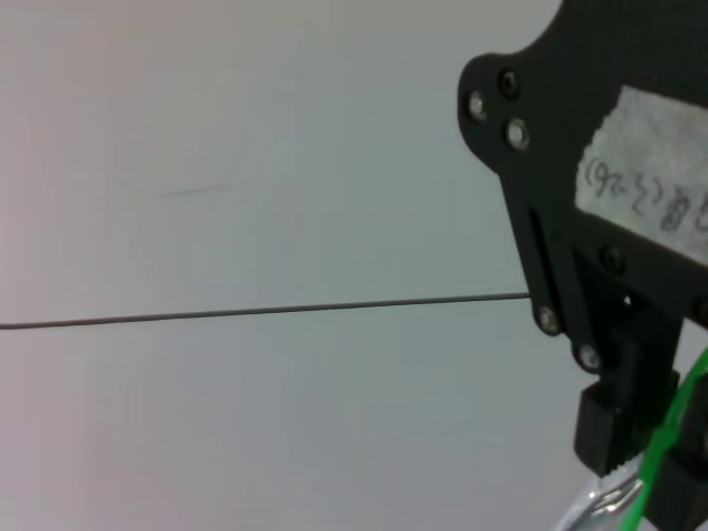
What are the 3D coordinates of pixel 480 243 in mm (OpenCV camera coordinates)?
(85, -16, 428)

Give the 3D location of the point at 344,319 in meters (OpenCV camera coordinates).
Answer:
(-0.001, 0.033, 0.434)

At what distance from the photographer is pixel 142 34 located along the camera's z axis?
0.459 meters

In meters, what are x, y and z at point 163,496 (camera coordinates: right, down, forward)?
(-0.118, 0.146, 0.436)

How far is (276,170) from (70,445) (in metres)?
0.224

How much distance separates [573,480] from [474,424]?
0.067m

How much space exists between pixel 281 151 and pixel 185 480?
0.223m

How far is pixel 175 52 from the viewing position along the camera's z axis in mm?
457

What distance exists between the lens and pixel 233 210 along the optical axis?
1.466 ft

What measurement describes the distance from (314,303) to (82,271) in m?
0.155

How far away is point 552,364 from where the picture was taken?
1.377 ft

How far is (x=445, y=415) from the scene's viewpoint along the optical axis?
0.423 meters

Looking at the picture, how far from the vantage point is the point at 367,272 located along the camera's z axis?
435 mm

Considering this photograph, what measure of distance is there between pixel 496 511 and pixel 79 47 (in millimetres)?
408

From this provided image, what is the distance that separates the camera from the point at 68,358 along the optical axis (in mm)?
448

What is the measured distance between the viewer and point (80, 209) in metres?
0.453

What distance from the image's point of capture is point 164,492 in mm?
436

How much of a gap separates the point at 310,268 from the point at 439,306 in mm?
87
